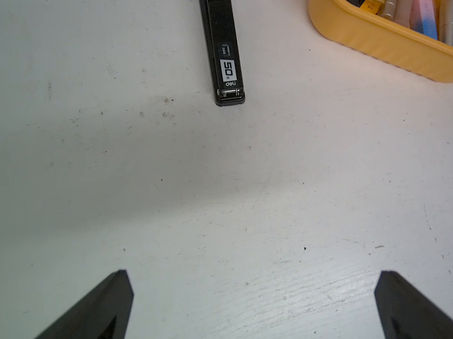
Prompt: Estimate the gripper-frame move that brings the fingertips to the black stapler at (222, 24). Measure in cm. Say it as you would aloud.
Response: Left: four centimetres; up: eight centimetres; forward: nineteen centimetres

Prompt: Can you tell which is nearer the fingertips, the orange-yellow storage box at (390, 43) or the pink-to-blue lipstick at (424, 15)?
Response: The orange-yellow storage box

